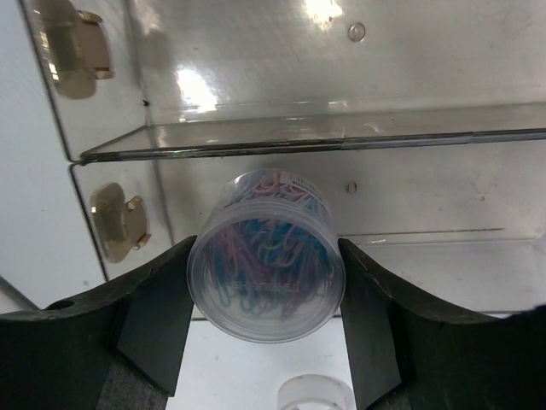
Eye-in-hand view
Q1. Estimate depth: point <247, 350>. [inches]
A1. 9.4in.

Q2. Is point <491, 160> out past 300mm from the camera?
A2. No.

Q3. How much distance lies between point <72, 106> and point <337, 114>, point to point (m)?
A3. 0.141m.

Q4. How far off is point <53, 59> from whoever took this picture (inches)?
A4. 4.8in.

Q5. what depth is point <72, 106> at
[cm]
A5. 17.7cm.

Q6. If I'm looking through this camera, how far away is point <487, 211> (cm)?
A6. 18.7cm.

